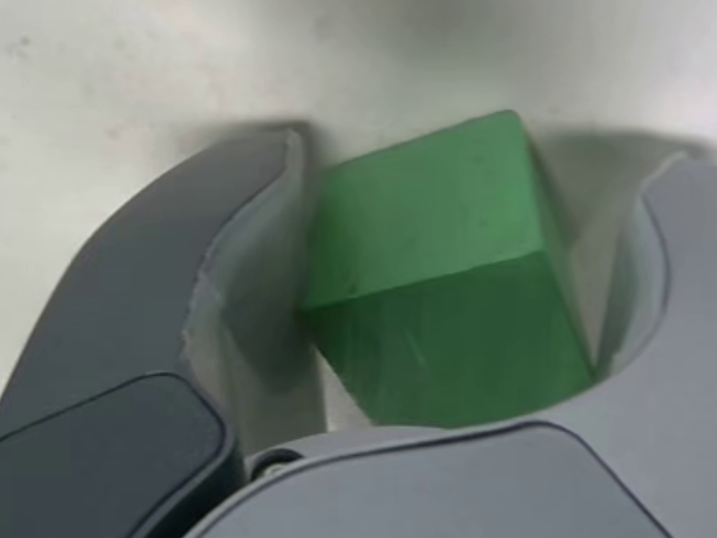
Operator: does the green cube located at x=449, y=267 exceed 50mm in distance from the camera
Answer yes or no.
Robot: Yes
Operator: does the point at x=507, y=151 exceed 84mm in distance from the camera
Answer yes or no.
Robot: Yes
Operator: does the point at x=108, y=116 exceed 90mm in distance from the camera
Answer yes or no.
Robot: Yes
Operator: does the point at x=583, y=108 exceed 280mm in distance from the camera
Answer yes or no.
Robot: No
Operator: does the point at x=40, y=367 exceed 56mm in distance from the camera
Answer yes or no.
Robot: Yes
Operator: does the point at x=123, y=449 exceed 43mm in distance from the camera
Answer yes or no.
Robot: Yes
